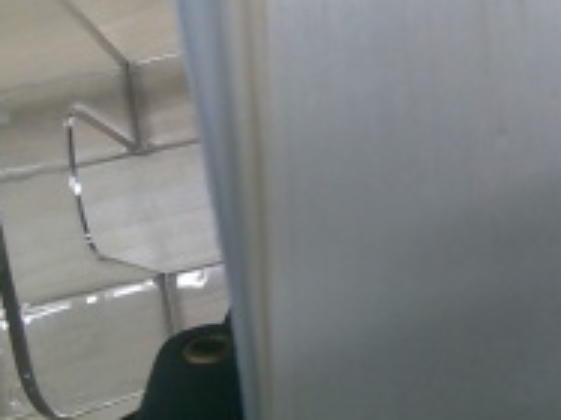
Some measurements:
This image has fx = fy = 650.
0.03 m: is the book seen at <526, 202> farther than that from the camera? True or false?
true
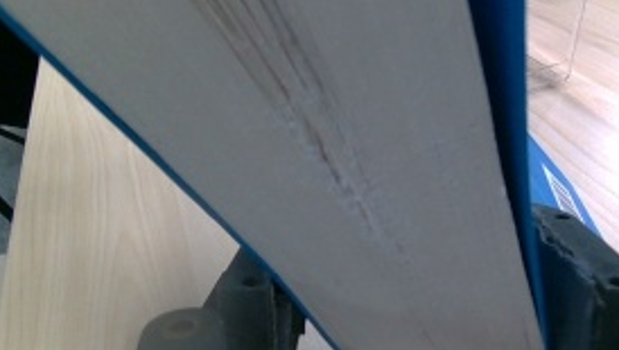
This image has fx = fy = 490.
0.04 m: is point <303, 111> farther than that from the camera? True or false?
true
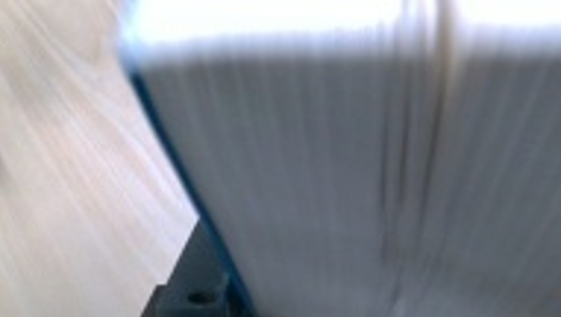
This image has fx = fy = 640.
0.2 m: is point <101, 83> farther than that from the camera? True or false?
true
